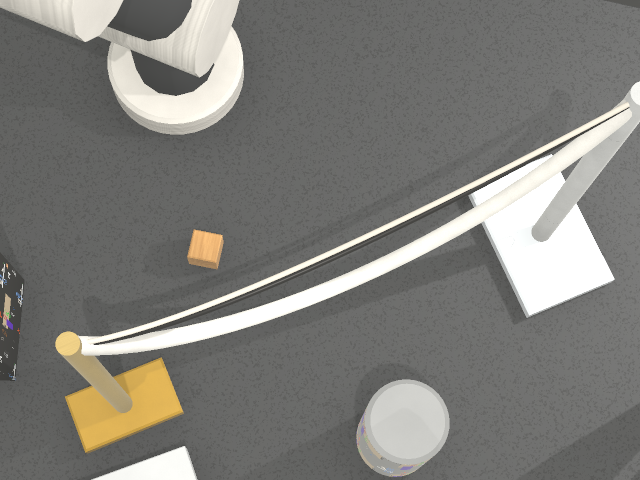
Query: what depth is the cube seen at (205,249) at
Result: Approximately 105.5 cm
Query: Report the point-to-point distance between the cube seen at (205,249) and the can seen at (402,428).
Result: Approximately 25.2 cm
Query: Ranking the spot at (534,256) and the can seen at (402,428) by distance from the camera, which comes out farther?
Result: The spot at (534,256)
Query: Now find how far the spot at (124,402) is from the spot at (139,430).
Result: Approximately 5.0 cm
Query: Please report the distance between the lens and the spot at (107,434).
Result: Approximately 102.0 cm
Query: How far is the spot at (472,323) from me, looking through this camera?
Result: Approximately 107.1 cm
Query: What distance is the spot at (139,430) from the camera at?
Result: Approximately 102.6 cm
